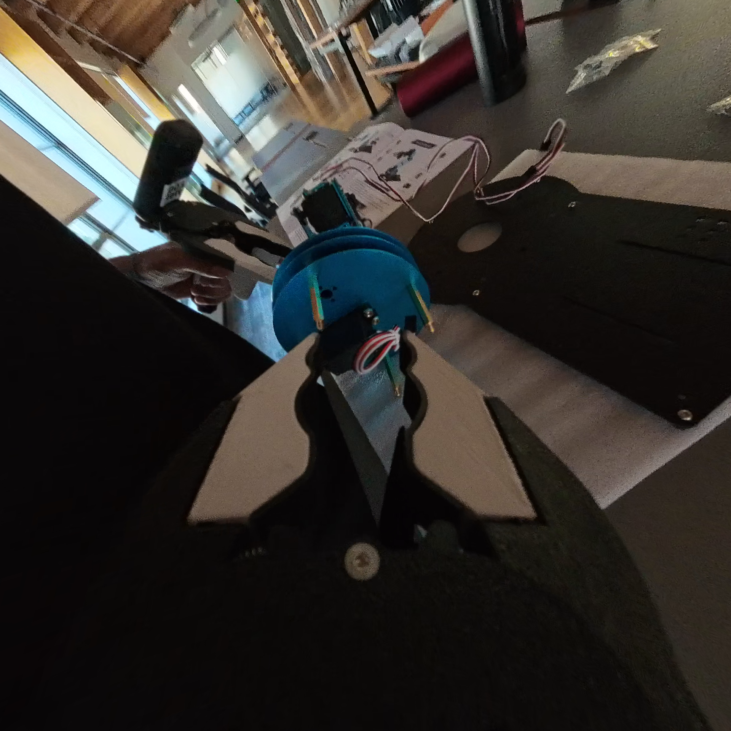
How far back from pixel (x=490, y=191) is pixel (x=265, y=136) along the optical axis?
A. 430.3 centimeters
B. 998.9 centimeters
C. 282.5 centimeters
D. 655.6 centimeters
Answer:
A
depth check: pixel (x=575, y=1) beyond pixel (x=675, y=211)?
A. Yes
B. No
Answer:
A
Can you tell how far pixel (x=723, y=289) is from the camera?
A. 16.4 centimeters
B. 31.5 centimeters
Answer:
A
